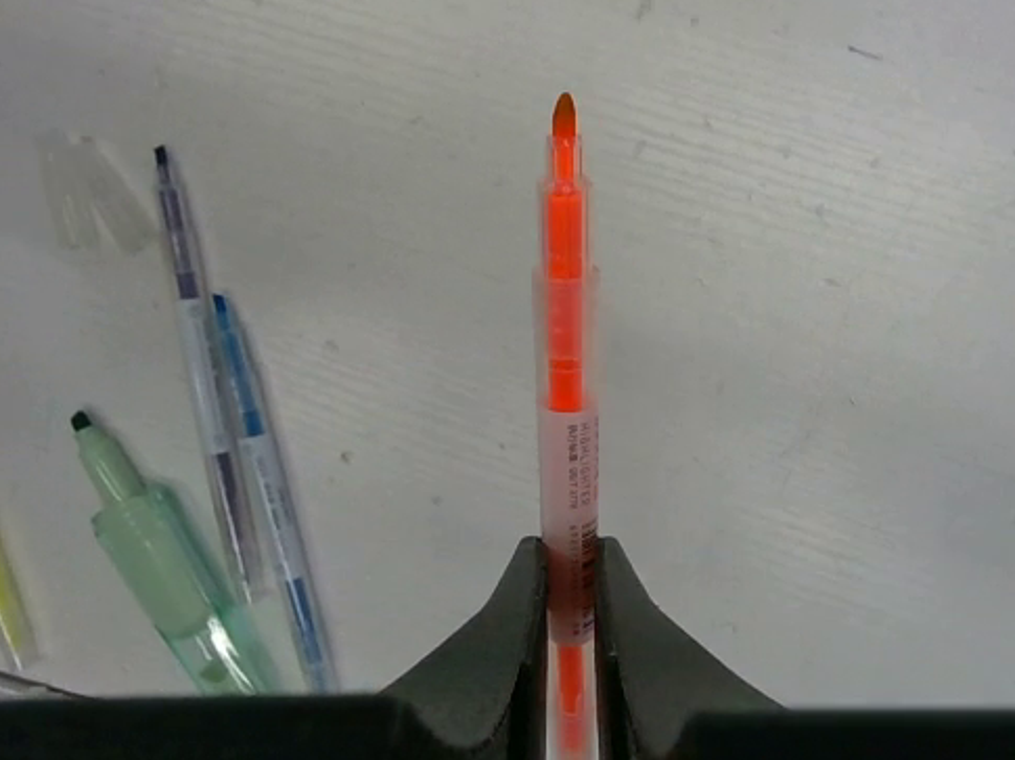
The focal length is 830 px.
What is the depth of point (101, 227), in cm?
25.0
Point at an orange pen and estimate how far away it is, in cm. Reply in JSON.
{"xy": [568, 403], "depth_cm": 12.7}
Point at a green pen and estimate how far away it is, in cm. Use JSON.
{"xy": [143, 532], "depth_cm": 26.2}
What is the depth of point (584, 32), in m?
0.23
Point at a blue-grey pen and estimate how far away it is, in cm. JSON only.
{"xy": [185, 252], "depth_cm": 24.9}
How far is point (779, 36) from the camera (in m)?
0.23
